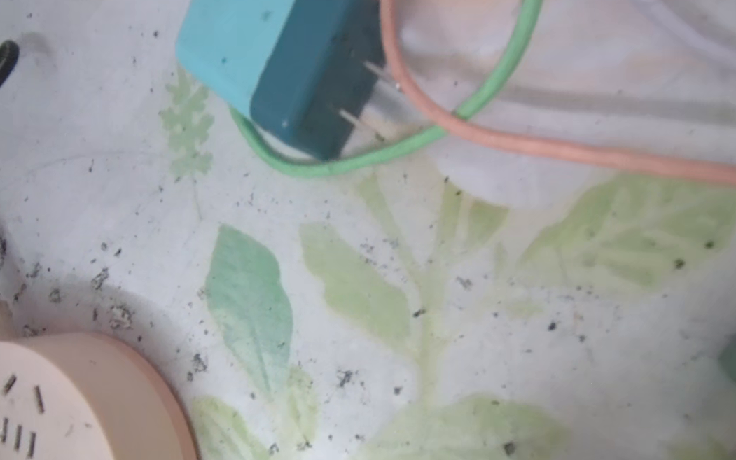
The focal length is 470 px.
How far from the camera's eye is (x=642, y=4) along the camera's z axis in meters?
0.116

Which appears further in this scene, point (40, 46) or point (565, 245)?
point (40, 46)

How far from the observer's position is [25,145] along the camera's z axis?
20.6 centimetres

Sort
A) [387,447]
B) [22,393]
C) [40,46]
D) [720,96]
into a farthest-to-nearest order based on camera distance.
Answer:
1. [40,46]
2. [22,393]
3. [387,447]
4. [720,96]

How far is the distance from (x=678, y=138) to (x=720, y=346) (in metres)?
0.048

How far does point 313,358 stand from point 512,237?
7.0cm

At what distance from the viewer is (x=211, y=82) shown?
0.138m

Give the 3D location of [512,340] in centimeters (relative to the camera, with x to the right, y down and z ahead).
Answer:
(3.9, 2.8, 12.1)

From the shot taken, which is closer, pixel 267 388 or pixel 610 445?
pixel 610 445

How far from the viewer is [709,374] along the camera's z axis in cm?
10.0

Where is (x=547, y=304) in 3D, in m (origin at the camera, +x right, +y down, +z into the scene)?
(0.048, 0.019, 0.118)

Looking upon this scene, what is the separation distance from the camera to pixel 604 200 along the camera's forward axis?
0.115 meters

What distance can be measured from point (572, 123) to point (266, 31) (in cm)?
7.9

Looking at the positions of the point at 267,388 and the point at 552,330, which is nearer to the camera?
the point at 552,330

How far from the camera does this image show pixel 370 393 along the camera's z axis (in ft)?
0.447

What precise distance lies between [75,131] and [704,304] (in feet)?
0.700

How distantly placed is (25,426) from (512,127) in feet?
0.552

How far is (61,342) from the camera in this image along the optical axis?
0.164 meters

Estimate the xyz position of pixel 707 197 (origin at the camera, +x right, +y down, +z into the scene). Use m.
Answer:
(0.081, -0.007, 0.105)

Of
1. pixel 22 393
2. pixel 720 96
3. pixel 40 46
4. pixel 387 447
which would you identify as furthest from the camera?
pixel 40 46

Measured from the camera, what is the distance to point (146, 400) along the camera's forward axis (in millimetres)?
156

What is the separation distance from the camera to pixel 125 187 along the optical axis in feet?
0.601

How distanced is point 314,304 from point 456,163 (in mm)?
58
